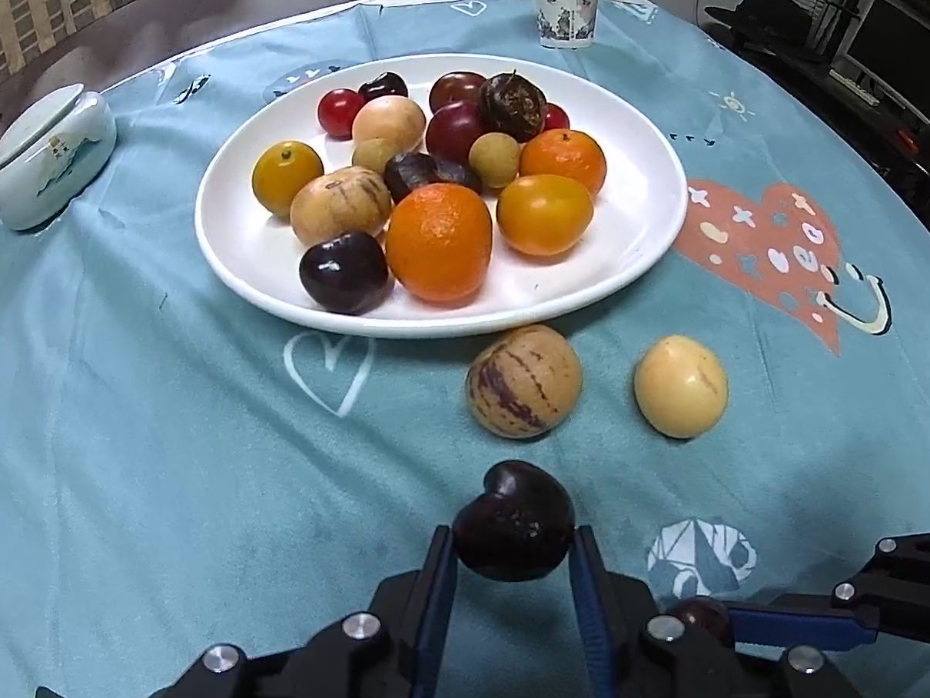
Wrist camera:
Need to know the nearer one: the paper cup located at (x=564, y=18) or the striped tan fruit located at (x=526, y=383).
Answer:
The closer one is the striped tan fruit.
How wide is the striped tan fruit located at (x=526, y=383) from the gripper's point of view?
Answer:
Around 0.039m across.
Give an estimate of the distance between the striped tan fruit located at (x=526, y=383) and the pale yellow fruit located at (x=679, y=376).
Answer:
I get 0.057m.
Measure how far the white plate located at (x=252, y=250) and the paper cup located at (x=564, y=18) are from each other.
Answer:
Estimated: 0.363m.
